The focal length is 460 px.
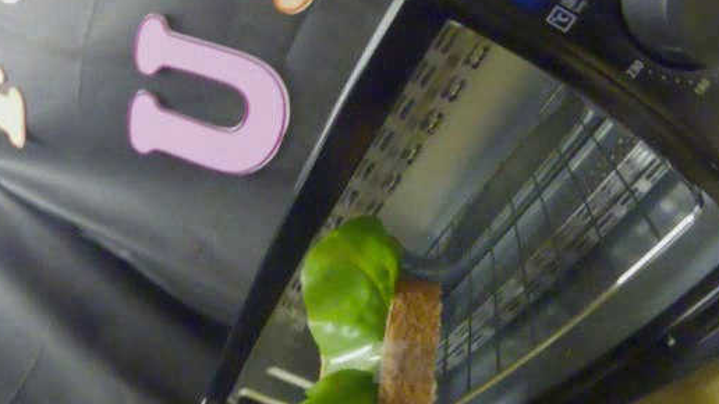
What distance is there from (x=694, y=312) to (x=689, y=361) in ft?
0.083

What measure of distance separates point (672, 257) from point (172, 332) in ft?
3.190

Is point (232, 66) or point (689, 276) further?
point (232, 66)

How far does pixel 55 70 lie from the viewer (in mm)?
739

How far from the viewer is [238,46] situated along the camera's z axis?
2.118ft

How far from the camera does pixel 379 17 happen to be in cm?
57.9

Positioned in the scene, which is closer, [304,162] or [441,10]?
[441,10]

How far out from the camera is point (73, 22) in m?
0.659

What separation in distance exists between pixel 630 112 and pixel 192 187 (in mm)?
840

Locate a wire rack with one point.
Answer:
(570, 220)

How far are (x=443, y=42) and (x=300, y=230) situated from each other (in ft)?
0.305

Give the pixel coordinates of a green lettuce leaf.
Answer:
(349, 304)

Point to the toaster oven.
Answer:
[570,137]

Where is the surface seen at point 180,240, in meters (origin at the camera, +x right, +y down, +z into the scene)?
(-0.397, 0.087, 0.956)

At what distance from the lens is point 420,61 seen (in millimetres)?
127

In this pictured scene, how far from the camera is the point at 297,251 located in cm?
17.8

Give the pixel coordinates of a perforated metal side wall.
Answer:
(417,123)

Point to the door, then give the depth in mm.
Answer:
(654, 360), 167 mm

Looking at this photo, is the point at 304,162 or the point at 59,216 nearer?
the point at 304,162

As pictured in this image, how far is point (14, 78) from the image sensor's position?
77.1cm

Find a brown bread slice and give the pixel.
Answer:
[410, 389]

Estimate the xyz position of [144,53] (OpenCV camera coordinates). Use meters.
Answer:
(-0.362, -0.302, 0.681)

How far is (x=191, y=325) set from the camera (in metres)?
0.941
